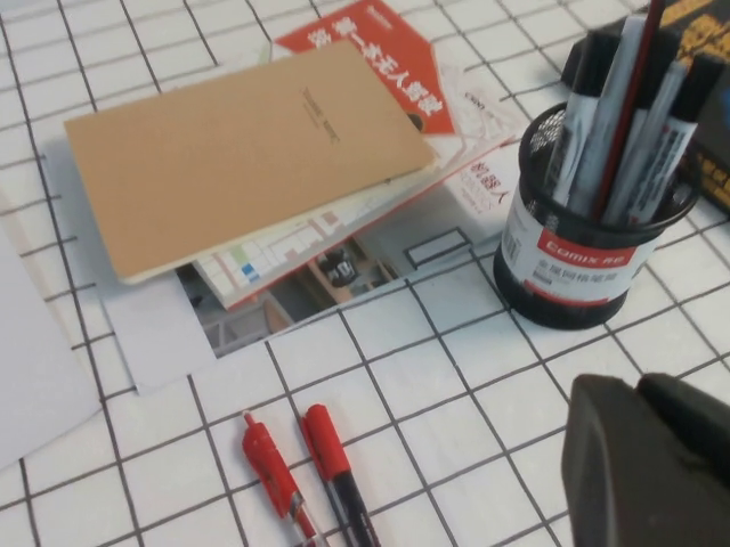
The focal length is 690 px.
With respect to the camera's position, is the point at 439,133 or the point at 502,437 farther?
the point at 439,133

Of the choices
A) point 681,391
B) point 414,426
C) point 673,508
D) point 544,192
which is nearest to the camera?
point 673,508

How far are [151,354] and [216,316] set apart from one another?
44mm

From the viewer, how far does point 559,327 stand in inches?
16.70

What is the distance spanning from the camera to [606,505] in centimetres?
7.5

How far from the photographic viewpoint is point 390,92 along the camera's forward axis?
1.611 ft

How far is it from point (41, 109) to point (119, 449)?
0.962 feet

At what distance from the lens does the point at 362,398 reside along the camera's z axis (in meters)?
0.40

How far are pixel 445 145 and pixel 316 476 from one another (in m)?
0.23

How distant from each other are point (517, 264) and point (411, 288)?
0.07 m

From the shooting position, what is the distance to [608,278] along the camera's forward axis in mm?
383

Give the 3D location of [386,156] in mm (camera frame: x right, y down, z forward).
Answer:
(13, -83, 464)

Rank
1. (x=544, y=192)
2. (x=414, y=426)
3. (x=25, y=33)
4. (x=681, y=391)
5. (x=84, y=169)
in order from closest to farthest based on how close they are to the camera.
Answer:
(x=681, y=391), (x=544, y=192), (x=414, y=426), (x=84, y=169), (x=25, y=33)

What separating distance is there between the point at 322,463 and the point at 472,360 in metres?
0.11

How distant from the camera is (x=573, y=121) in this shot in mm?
350

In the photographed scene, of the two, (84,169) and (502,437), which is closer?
(502,437)

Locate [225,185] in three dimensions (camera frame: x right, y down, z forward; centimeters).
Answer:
(-9.3, -6.2, 45.6)

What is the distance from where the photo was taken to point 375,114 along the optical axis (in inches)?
19.04

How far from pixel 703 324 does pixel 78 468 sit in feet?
1.22

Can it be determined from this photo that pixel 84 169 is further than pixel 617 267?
Yes

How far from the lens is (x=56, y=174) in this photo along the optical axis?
499 mm

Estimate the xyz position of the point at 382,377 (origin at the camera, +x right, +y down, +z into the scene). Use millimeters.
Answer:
(9, 58, 408)

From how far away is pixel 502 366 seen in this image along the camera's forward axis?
41.2 cm
